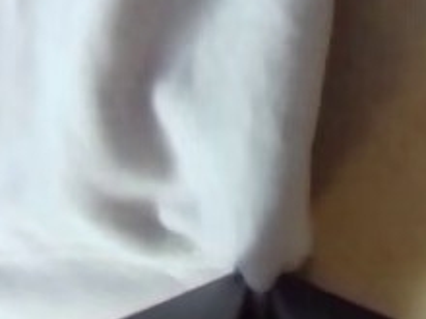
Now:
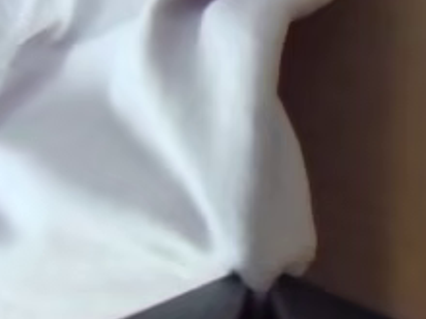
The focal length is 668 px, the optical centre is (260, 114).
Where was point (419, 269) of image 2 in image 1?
out of view
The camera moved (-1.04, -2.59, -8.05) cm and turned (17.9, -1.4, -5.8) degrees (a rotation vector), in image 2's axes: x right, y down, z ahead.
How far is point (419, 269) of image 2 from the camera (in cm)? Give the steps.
In image 1: out of view, so can't triangulate
Depth by eye ≈ 17.9 cm
